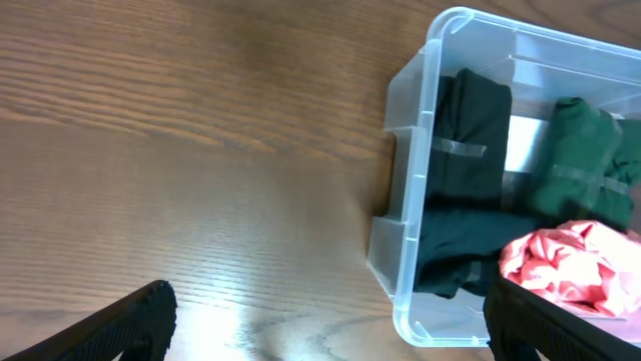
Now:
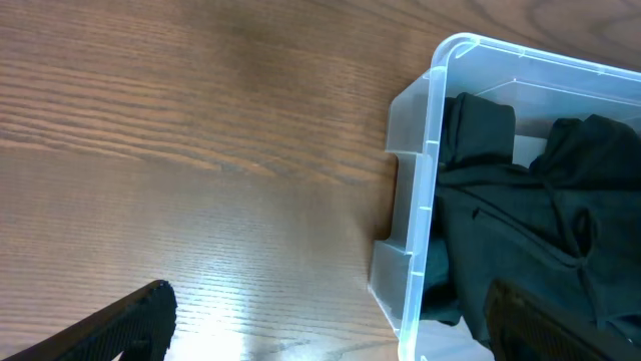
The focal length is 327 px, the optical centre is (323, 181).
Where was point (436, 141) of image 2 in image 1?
[430, 112]
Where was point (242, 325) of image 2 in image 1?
[244, 297]
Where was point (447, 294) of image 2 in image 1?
[444, 267]
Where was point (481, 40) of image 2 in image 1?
[475, 14]
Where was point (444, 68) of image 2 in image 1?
[439, 41]
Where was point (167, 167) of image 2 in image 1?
[172, 143]
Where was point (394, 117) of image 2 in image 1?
[392, 96]
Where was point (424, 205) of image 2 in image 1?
[418, 172]
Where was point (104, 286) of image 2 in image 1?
[111, 256]
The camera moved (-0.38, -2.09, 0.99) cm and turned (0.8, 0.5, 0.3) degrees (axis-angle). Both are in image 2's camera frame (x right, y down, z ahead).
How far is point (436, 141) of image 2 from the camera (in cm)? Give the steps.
In image 1: (430, 112)
Lens distortion: small
Without the rotation = (430, 112) rotated by (-0.8, -0.5, -0.3) degrees = (426, 116)
Shift in y = 116 - 141 = -25 px
Pixels from centre = 116 - 181 = -65 px
Depth = (focal length * move down - pixels from centre * move ahead) / shift = (327 * (-2.09) - (-65) * 0.99) / (-25) = (-683.43 - (-64.35)) / (-25) = -619.08 / (-25) = 24.8 cm
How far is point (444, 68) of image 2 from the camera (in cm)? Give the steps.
In image 1: (439, 41)
Lens distortion: small
Without the rotation = (439, 41) rotated by (-0.8, -0.5, -0.3) degrees = (434, 46)
Shift in y = 46 - 68 = -22 px
Pixels from centre = 46 - 181 = -135 px
Depth = (focal length * move down - pixels from centre * move ahead) / shift = (327 * (-2.09) - (-135) * 0.99) / (-22) = (-683.43 - (-133.65)) / (-22) = -549.78 / (-22) = 25.0 cm
